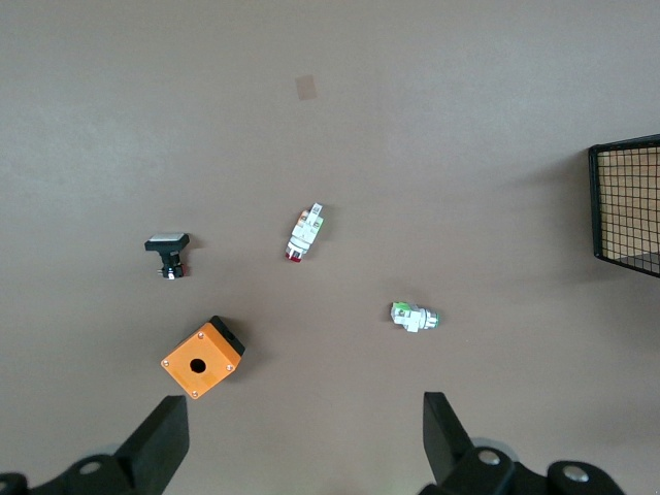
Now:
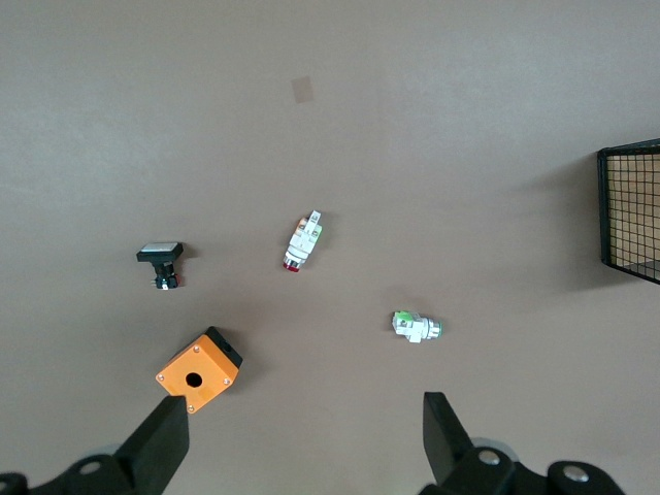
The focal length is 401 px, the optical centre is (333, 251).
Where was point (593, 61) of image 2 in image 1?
[583, 61]
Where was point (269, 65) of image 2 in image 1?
[274, 64]
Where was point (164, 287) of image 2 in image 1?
[170, 276]
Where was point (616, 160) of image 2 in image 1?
[605, 156]
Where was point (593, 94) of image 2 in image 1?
[584, 93]
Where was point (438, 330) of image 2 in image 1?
[435, 320]
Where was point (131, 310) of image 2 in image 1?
[138, 299]
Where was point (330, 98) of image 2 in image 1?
[332, 95]
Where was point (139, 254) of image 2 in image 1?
[147, 243]
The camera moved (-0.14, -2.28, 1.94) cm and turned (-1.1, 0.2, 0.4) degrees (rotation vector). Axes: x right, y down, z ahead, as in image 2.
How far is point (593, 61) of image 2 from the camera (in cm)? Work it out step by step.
In image 1: (583, 61)
Lens distortion: small
Corrected for the turn = (583, 61) rotated by (1.1, -0.2, -0.4) degrees = (582, 50)
Parallax in x = 582 - 593 = -11 px
Pixels from centre = 582 - 333 = 249 px
Depth = (focal length × move right - pixels from centre × move ahead) / parallax = (401 × (-0.14) - 249 × 1.94) / (-11) = (-56.14 - 483.06) / (-11) = -539.2 / (-11) = 49.0 cm
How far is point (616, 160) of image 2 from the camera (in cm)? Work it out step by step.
In image 1: (605, 156)
Lens distortion: small
Corrected for the turn = (605, 156) rotated by (1.1, -0.2, -0.4) degrees = (604, 146)
Parallax in y = 146 - 160 = -14 px
Pixels from centre = 146 - 251 = -105 px
Depth = (focal length × move down - pixels from centre × move ahead) / parallax = (401 × (-2.28) - (-105) × 1.94) / (-14) = (-914.28 - (-203.7)) / (-14) = -710.58 / (-14) = 50.8 cm
